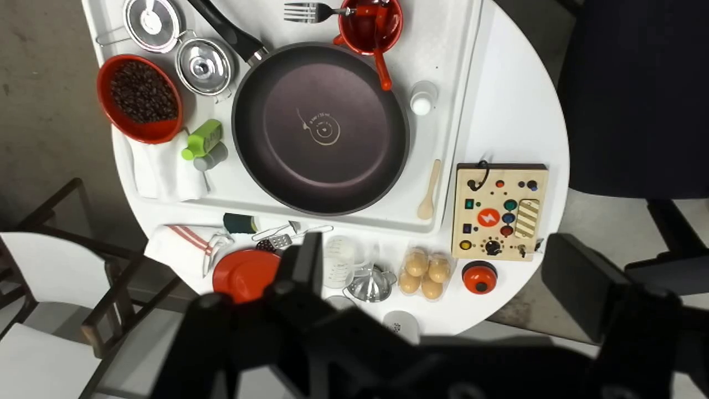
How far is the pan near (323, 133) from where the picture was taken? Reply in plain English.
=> Around 74.7 centimeters.
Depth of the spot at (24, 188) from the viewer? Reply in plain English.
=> 200.7 centimeters.
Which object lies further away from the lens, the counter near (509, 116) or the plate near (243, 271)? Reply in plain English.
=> The plate is further away.
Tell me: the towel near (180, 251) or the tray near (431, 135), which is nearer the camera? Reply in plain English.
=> The tray is the nearer one.
